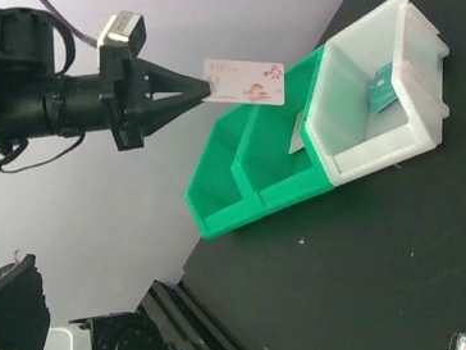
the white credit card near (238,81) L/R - Left.
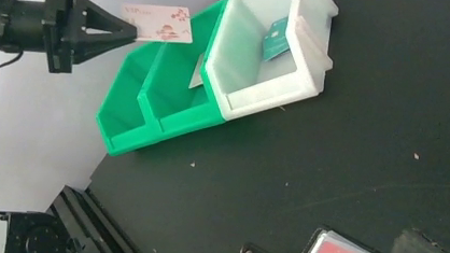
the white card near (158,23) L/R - Left.
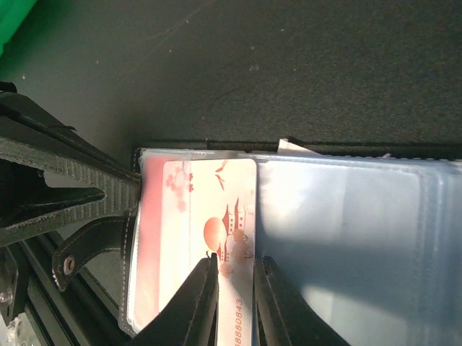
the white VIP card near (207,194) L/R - Left.
